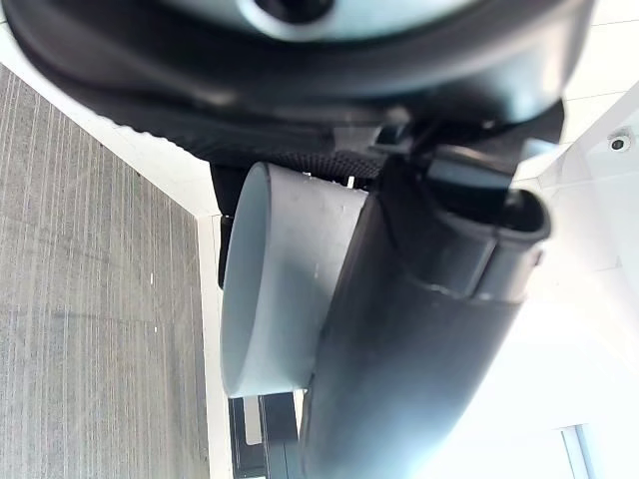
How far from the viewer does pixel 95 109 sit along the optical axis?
0.062 meters

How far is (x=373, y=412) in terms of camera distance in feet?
0.229

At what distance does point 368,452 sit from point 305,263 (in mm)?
50

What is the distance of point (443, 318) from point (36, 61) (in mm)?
87

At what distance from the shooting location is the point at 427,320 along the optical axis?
61mm

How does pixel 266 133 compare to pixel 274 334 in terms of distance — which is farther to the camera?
pixel 274 334

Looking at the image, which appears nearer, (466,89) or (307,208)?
(466,89)

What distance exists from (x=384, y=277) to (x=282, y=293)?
0.036 meters

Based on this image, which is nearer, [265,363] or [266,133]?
[266,133]

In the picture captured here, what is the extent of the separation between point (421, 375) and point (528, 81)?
0.192 feet

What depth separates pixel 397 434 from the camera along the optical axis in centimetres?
7.2

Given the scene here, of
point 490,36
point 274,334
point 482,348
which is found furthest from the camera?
point 274,334

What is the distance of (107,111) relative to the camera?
6.1 cm

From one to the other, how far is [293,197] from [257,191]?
2.0cm

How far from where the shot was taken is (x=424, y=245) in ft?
0.186

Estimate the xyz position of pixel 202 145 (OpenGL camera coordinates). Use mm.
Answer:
(-36, 30, -83)

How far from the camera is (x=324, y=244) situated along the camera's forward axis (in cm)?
9.0

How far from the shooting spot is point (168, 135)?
2.54 inches

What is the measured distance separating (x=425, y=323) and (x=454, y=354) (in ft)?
0.035

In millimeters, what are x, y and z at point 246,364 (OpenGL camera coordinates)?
(-25, -32, -87)

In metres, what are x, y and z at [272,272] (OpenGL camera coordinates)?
(-0.017, -0.006, -0.086)

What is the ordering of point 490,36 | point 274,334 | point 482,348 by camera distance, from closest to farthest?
point 490,36 < point 482,348 < point 274,334

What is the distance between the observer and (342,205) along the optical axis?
0.097 m
